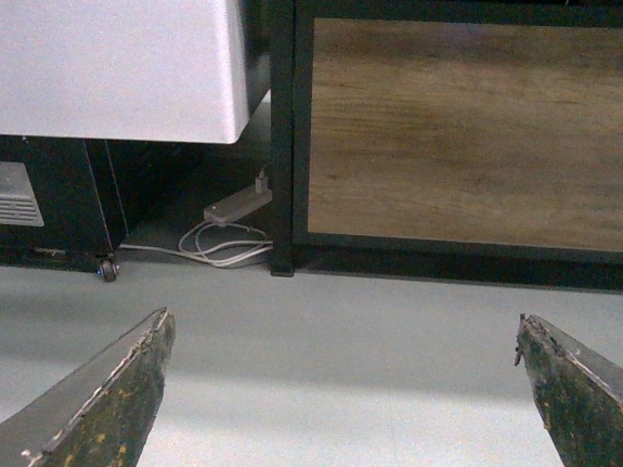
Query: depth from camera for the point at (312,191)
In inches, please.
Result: Roughly 34.0 in
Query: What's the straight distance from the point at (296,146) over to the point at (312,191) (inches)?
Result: Roughly 4.0 in
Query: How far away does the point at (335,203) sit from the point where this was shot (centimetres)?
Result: Roughly 87.2 cm
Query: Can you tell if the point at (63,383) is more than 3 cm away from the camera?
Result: Yes
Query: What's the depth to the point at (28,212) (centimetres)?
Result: Roughly 89.3 cm
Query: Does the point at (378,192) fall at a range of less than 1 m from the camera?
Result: Yes
